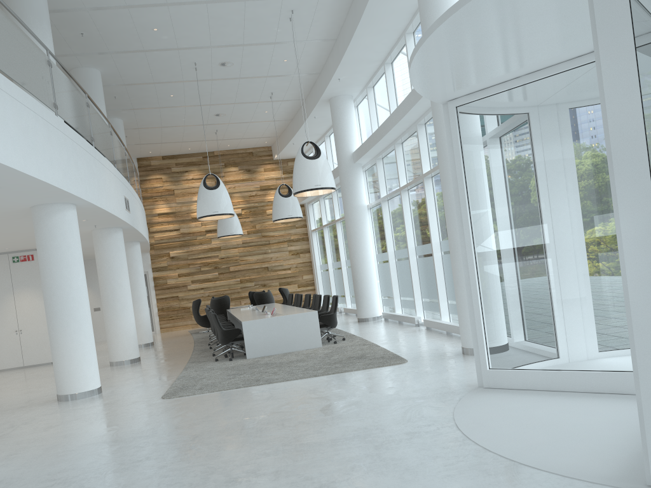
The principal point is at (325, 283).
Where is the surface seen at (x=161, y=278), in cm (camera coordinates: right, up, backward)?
(-623, 17, -2147)

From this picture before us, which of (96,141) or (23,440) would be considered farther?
(96,141)

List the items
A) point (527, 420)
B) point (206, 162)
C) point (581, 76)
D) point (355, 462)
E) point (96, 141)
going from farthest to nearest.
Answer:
1. point (206, 162)
2. point (96, 141)
3. point (581, 76)
4. point (527, 420)
5. point (355, 462)

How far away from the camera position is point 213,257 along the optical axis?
2187 cm

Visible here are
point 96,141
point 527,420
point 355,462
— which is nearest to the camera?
point 355,462

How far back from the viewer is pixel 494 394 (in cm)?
577

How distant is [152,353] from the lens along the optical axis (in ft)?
47.0

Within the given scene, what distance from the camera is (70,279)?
887 cm

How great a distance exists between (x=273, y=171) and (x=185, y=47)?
10.2 m

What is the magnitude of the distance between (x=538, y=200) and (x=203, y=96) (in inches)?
478

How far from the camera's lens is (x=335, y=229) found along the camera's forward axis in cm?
1995

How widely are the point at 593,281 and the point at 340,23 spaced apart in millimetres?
8996

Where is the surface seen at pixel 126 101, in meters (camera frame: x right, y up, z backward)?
(-5.34, 4.85, -15.10)

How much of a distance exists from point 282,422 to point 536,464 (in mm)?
2749

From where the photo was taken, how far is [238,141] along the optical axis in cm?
2083

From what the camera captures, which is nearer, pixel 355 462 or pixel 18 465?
pixel 355 462

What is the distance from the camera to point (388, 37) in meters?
11.7

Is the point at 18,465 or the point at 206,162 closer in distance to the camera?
the point at 18,465

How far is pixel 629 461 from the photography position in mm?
3643

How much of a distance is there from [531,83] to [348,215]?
32.5 ft

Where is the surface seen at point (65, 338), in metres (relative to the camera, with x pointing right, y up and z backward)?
(-4.07, -0.86, -8.81)

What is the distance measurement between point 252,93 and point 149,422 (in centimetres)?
1146

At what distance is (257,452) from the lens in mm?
4887
